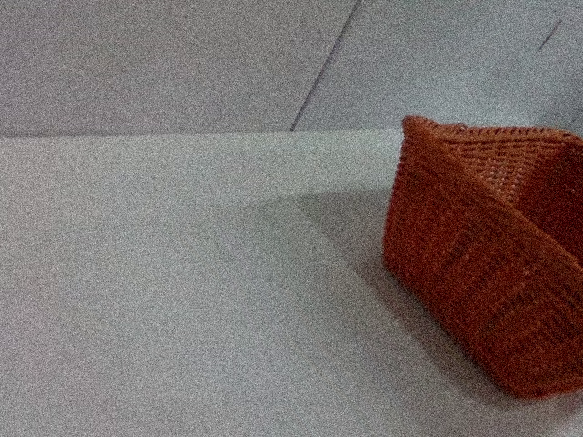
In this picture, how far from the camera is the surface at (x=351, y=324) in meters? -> 0.321m.
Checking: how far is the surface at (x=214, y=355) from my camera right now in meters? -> 0.260m.
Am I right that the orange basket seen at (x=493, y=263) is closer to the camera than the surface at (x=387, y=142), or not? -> Yes.
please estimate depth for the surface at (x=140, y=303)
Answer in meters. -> 0.265m.
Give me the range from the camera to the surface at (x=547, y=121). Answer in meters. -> 0.916m.
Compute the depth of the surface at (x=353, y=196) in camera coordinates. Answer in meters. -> 0.446m.
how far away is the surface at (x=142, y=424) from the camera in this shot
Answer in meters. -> 0.219m.
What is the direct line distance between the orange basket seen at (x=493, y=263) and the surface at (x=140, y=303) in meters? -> 0.185m.
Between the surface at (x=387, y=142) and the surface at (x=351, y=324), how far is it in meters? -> 0.294m.
